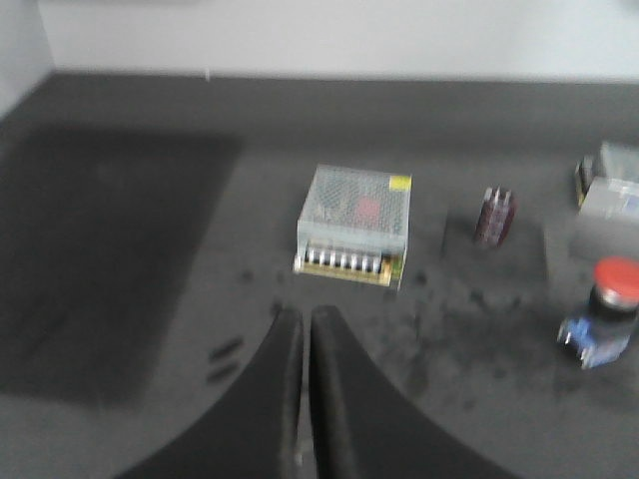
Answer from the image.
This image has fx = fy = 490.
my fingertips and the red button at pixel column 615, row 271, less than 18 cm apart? Nope
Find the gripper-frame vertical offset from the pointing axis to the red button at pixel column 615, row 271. Down: 9.1 cm
